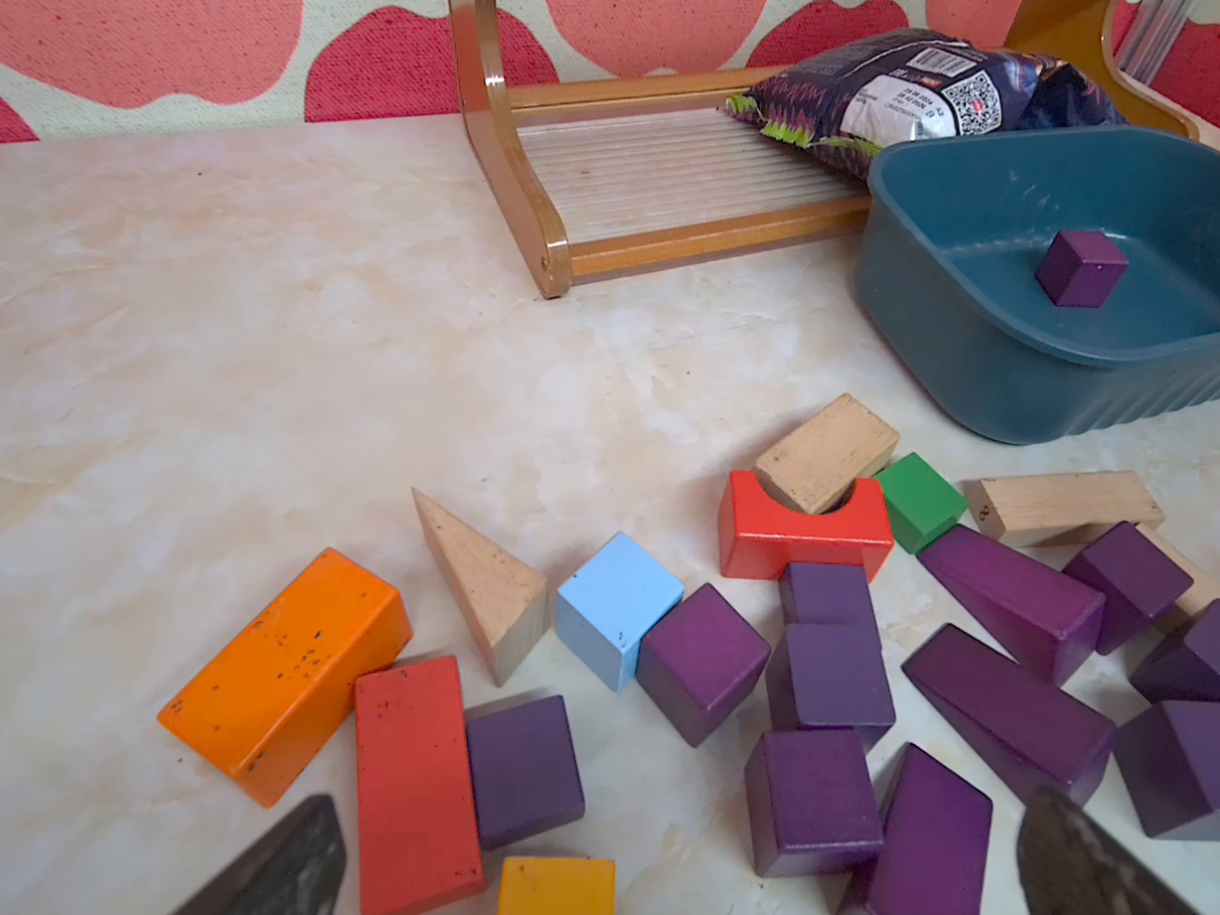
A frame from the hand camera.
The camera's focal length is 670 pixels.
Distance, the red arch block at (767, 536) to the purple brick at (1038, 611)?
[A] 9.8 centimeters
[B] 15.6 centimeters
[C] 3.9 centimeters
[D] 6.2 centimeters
A
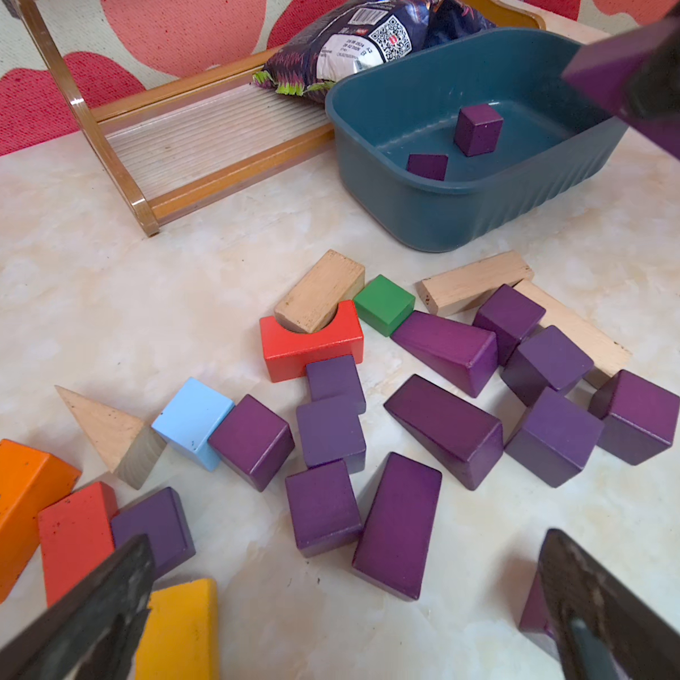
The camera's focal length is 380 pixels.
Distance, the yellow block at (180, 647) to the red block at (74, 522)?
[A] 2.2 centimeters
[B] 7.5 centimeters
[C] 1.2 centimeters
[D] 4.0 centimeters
B
